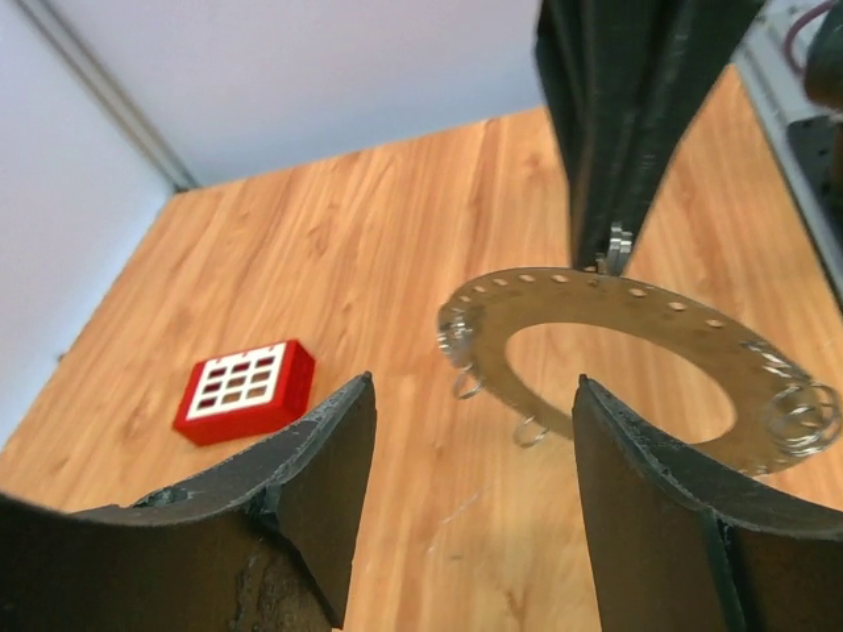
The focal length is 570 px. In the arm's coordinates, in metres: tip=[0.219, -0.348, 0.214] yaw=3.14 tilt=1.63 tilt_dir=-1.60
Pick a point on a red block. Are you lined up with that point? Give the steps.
Red block: at (246, 394)
Going straight down, the gripper lands at: (610, 609)
Gap right in the image ≈ -0.239 m
Gap up in the image ≈ 0.160 m
Image right, in the arm's axes = (cos(yaw), sin(yaw)) = (cos(3.14), sin(3.14)) = (-1.000, 0.002)
Image up, in the arm's axes = (-sin(yaw), cos(yaw)) = (-0.002, -1.000)
Move = gap right × image right + gap up × image up = -0.239 × (-1.000, 0.002) + 0.160 × (-0.002, -1.000) = (0.239, -0.160) m
Goal = tip + move = (0.219, -0.348) + (0.239, -0.160) = (0.458, -0.508) m
Length of the move = √(0.239² + (-0.160)²) = 0.288 m
Lined up (within 0.02 m)? 0.288 ≥ 0.02, so no
